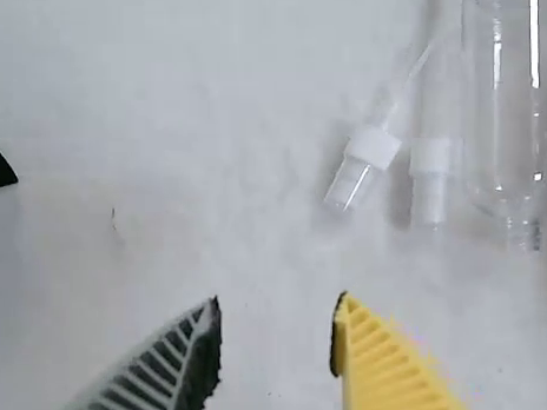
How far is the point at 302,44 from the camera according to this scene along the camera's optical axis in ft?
0.951

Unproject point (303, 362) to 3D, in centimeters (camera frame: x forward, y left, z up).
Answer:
(26.3, -1.5, -7.9)

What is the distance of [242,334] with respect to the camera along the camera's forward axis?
0.892ft

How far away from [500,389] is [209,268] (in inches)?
5.99

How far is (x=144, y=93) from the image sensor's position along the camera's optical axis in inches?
12.09

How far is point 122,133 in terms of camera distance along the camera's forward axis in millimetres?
306

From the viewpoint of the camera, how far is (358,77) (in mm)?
280

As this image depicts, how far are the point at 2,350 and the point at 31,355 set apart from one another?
0.019m

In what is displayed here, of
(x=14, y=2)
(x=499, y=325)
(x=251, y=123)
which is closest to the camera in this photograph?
(x=499, y=325)

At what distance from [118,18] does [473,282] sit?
0.246 meters

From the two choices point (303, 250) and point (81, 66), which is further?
point (81, 66)

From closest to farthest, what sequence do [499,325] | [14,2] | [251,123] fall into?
[499,325] < [251,123] < [14,2]

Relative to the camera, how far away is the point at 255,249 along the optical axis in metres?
0.277

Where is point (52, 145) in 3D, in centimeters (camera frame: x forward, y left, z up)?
(31.5, 13.1, 3.5)

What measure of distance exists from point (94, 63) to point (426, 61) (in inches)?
7.40

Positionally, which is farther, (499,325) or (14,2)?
(14,2)

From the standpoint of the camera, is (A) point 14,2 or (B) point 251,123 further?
(A) point 14,2

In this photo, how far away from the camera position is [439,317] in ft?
0.829

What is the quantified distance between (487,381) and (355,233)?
0.091 m

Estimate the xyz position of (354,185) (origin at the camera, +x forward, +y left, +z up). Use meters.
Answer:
(0.271, -0.041, 0.010)

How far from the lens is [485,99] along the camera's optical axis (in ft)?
0.865

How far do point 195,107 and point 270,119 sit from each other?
0.044 meters

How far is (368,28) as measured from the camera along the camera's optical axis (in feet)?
0.928
